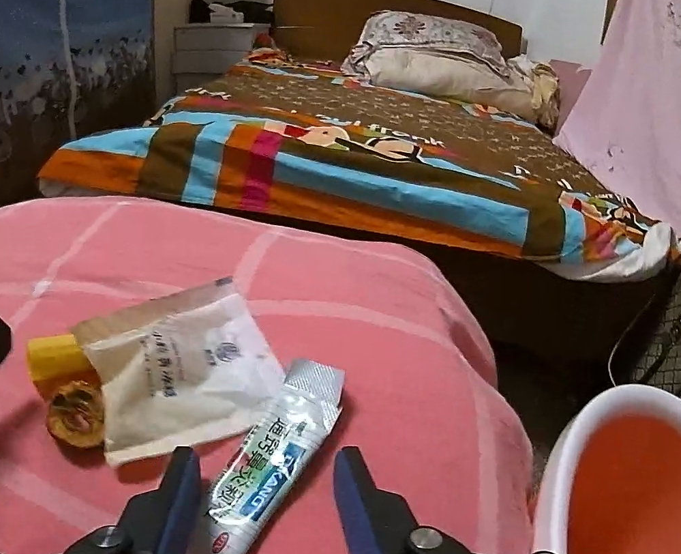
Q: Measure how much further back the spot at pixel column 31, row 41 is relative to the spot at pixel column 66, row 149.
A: 218 millimetres farther.
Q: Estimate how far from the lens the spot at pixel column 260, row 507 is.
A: It's about 99 millimetres away.
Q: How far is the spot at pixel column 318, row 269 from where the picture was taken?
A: The spot at pixel column 318, row 269 sits about 204 millimetres away.
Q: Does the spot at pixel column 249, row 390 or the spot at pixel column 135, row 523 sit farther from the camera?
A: The spot at pixel column 249, row 390 sits farther back.
